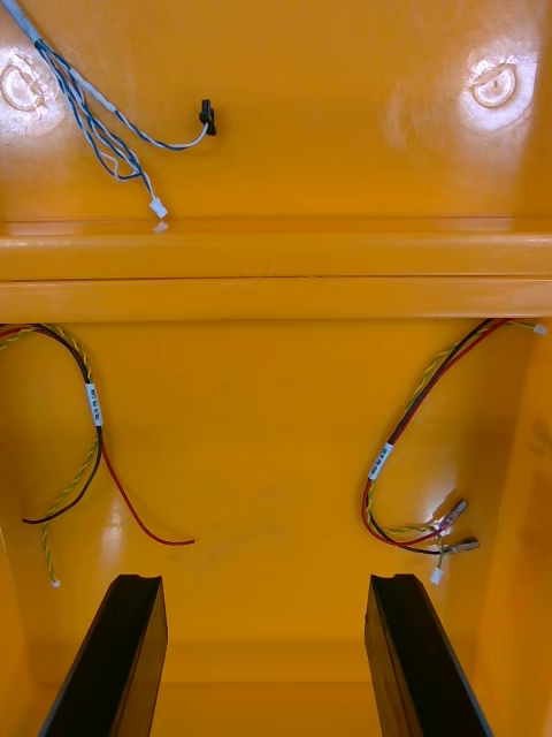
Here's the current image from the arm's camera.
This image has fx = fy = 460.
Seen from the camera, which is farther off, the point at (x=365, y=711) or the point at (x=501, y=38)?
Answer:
the point at (x=365, y=711)
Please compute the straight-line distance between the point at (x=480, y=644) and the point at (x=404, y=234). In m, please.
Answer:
0.288 m
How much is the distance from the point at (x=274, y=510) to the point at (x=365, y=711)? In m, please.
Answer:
0.161 m
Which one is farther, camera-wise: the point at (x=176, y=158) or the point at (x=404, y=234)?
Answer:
the point at (x=176, y=158)
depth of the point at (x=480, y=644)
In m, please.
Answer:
0.300 m
